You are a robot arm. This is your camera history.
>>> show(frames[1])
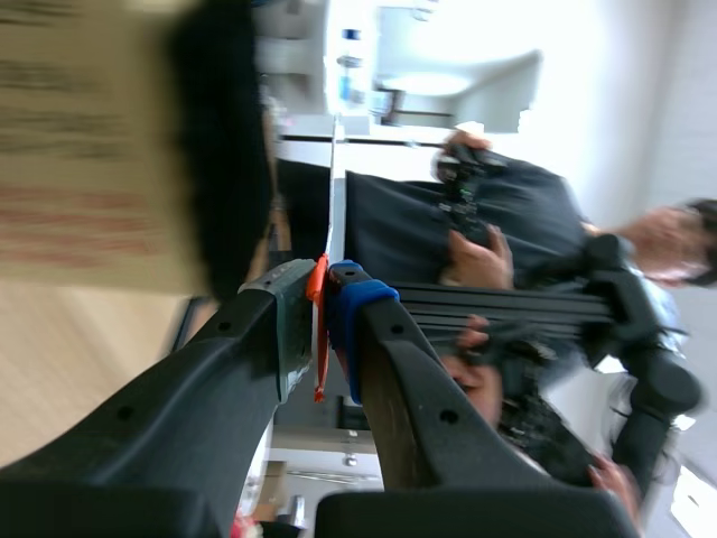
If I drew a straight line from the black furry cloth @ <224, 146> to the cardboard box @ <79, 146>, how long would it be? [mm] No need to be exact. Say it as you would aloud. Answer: Forty millimetres.
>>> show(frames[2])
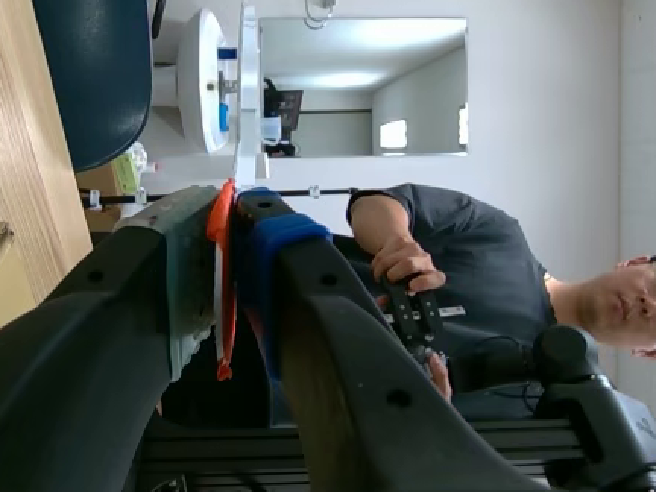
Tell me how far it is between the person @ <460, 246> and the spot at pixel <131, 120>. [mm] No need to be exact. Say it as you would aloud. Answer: Seven hundred seventeen millimetres.
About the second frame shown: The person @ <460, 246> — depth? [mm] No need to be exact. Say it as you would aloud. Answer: One thousand one hundred thirty millimetres.
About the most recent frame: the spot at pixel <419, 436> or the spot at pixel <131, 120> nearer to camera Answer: The spot at pixel <419, 436>.
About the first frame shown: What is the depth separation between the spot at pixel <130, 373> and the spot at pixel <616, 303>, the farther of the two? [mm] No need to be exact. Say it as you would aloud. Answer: Five hundred fifteen millimetres.
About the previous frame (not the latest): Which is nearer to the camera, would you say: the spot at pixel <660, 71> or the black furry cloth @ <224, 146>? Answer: The black furry cloth @ <224, 146>.
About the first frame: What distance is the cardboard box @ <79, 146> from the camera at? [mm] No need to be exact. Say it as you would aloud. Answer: One hundred twenty millimetres.
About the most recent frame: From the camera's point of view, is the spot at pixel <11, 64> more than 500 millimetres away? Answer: No.
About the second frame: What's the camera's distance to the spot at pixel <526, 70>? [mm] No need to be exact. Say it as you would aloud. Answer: Two thousand seven hundred one millimetres.
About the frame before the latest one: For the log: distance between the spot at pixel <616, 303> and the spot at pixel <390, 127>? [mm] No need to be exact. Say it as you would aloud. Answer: Two thousand seventy-nine millimetres.
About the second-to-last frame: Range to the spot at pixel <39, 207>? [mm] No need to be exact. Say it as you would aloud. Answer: One hundred thirty-nine millimetres.
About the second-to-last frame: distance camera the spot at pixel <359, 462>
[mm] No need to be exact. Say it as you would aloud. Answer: Two thousand five hundred nineteen millimetres.
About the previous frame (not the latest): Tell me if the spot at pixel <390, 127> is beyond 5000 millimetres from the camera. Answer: No.
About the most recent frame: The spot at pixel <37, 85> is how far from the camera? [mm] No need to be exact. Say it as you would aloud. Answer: Four hundred fifty millimetres.
